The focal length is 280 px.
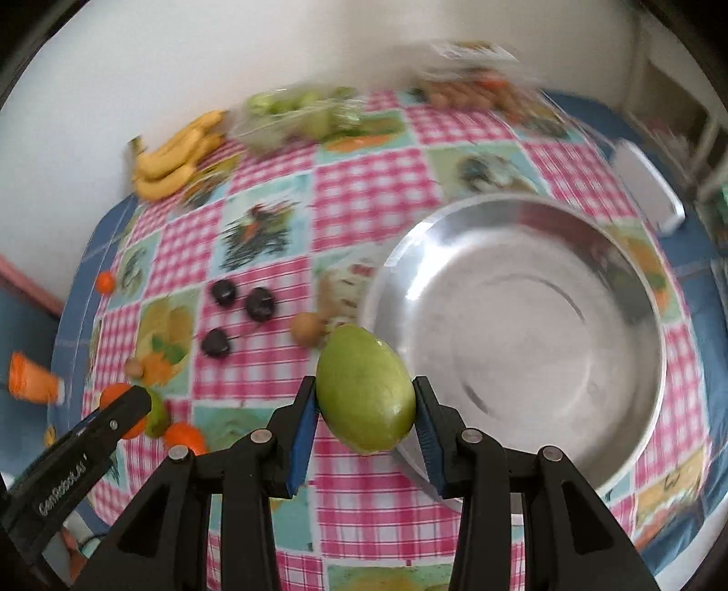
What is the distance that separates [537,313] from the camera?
0.178 metres

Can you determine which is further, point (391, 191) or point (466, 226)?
point (391, 191)

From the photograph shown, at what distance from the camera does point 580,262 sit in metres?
0.176

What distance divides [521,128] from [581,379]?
0.989 feet

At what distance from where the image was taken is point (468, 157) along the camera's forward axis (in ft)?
0.810

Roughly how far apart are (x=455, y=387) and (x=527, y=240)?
13.3 centimetres

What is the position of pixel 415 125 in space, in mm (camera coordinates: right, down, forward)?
(65, -232, 286)

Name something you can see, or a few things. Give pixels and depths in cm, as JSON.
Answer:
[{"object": "empty metal bowl", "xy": [523, 327], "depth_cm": 17.7}, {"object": "green mango", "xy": [364, 393], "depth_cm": 9.6}]

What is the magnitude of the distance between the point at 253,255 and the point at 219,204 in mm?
123

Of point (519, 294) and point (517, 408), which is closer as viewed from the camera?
point (517, 408)

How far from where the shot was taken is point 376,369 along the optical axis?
0.100 meters

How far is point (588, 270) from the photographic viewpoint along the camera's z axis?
6.78 inches

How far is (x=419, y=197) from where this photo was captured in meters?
0.240

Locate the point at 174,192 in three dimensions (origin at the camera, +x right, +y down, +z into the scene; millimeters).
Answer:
(-320, -205, 364)

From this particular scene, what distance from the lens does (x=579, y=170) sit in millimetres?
215

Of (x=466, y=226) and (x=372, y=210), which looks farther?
(x=372, y=210)

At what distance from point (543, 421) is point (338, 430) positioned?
0.143 m

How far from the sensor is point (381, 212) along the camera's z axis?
0.792 feet
